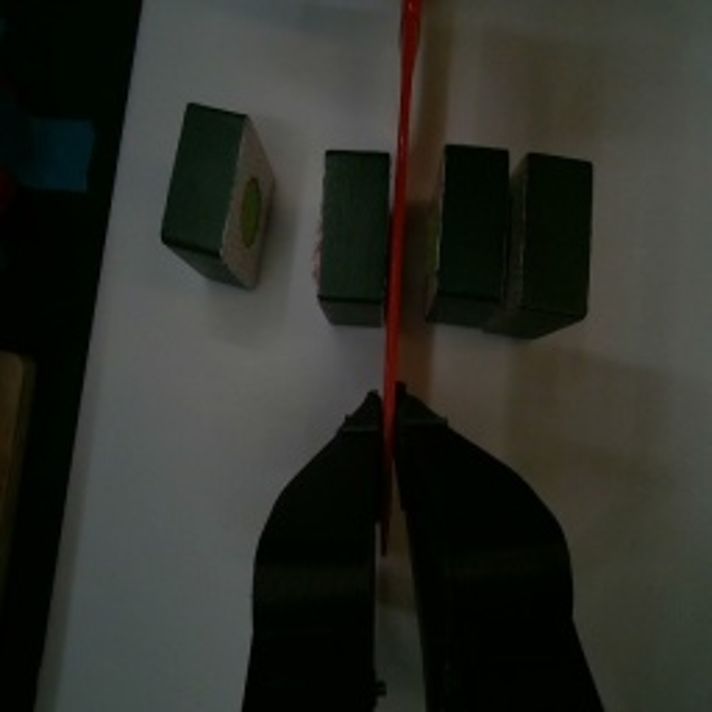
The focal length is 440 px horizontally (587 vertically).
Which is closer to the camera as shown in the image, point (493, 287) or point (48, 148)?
point (493, 287)

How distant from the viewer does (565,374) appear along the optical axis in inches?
5.90

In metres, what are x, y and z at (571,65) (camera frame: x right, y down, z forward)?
(0.076, -0.078, 0.153)

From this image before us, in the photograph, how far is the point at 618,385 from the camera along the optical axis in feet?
0.488

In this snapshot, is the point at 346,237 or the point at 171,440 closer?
the point at 346,237

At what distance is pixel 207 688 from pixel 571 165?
0.567ft

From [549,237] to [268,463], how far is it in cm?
10.6

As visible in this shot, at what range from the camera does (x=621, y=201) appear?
0.151 meters

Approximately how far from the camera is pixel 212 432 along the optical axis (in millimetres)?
157

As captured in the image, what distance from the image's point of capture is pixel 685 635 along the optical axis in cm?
14.4

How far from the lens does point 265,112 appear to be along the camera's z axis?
0.160 m

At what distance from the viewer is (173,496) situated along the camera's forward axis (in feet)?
0.517

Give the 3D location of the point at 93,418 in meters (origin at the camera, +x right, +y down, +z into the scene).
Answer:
(-0.098, 0.017, 0.161)

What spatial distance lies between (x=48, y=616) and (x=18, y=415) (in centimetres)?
5.7

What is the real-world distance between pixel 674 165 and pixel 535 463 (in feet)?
0.300

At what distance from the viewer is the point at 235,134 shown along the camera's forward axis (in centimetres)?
12.5

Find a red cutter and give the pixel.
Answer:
(399,196)
